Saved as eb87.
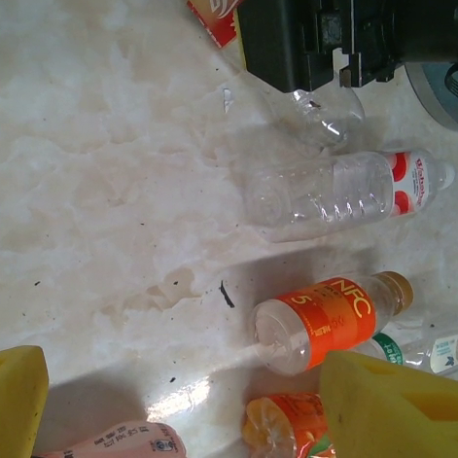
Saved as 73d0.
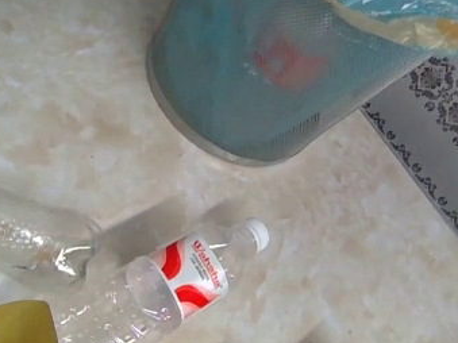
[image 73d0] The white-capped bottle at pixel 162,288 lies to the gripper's left.
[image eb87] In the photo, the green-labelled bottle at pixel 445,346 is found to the right of the gripper.
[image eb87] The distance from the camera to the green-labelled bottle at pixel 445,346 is 34.3 cm.
